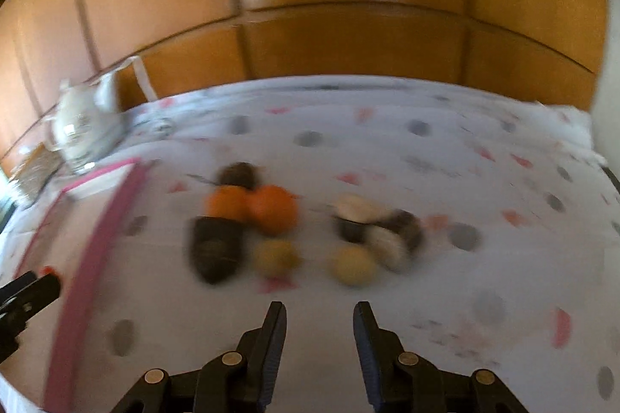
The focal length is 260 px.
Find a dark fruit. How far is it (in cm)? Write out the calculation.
Pixel: (217, 240)
Endpoints: (215, 283), (217, 217)
Span in pixels = sqrt((217 - 215)**2 + (283 - 217)**2) = 66 px
Real span ~ 4.7 cm
Depth = focal length * real span / span in pixels = 260 * 4.7 / 66 = 18.5 cm
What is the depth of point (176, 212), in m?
0.23
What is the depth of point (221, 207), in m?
0.19
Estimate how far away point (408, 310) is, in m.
0.16
